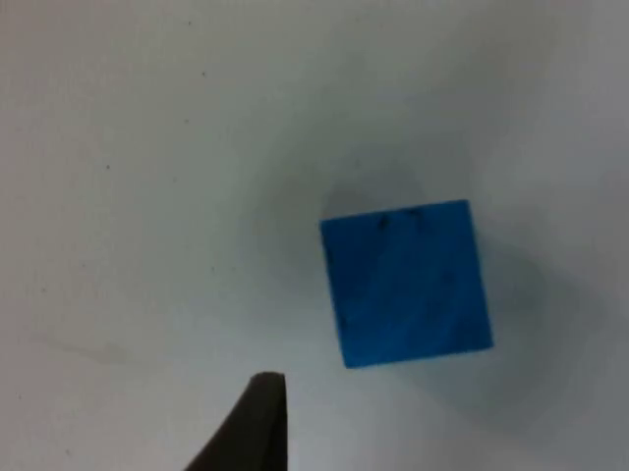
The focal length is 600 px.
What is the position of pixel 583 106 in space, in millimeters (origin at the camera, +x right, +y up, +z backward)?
(99, 54, -223)

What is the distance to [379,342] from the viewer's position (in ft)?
0.56

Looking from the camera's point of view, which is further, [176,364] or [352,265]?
[176,364]

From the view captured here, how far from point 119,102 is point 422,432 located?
16.4cm

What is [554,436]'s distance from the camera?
22.3 centimetres

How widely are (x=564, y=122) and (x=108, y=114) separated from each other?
6.57 inches

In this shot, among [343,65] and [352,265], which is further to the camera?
[343,65]

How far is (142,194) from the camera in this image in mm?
219

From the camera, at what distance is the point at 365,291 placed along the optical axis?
172 mm

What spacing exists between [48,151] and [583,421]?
0.718ft

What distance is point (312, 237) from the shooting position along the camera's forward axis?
220mm

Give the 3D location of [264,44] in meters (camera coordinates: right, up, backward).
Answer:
(-0.018, 0.076, -0.220)

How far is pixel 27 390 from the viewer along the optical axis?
0.22 metres

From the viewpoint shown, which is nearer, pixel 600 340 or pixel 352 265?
pixel 352 265

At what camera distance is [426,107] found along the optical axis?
0.22 m

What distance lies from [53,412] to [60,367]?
0.02 metres

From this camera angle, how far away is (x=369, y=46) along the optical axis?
0.724 feet

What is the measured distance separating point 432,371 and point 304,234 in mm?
70

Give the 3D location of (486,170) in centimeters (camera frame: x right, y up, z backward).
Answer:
(6.4, 3.1, -22.3)

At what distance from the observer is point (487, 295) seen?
22.2cm

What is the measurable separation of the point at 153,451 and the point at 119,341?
0.04 metres
